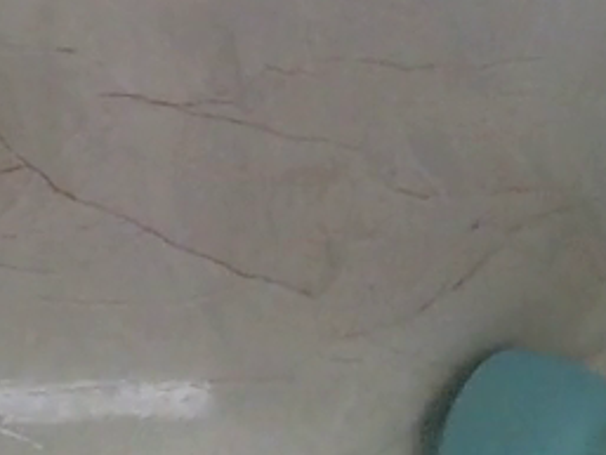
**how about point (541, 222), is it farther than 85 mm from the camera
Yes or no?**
Yes

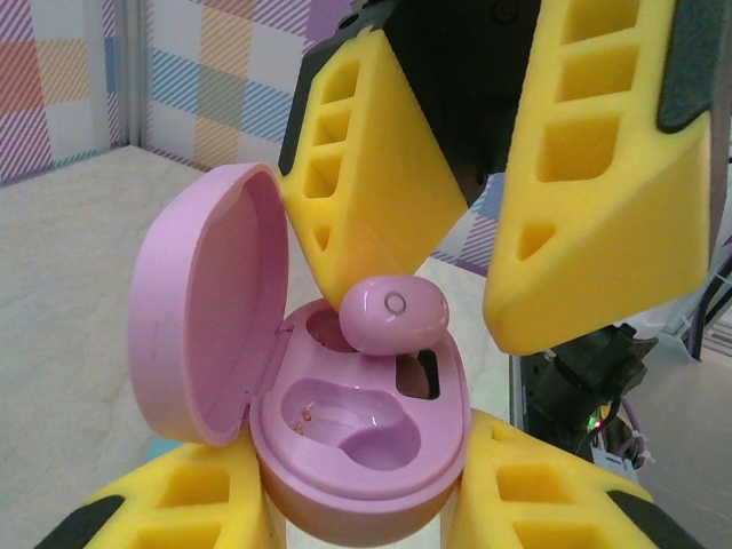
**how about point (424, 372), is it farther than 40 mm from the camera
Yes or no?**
Yes

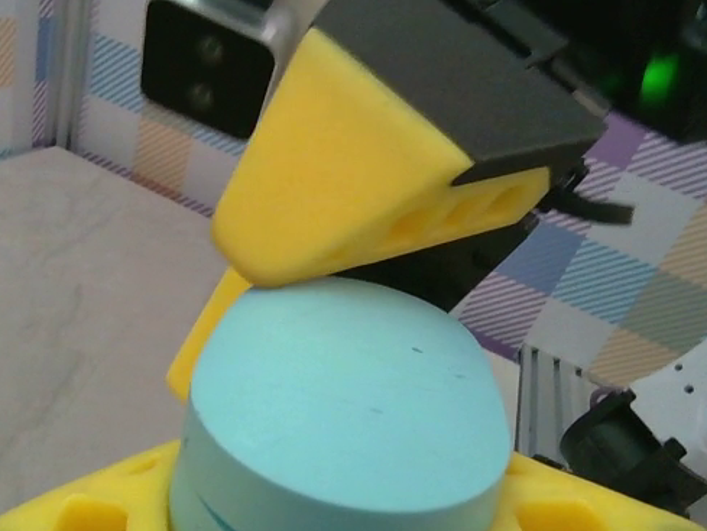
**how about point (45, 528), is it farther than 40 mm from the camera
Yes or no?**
Yes

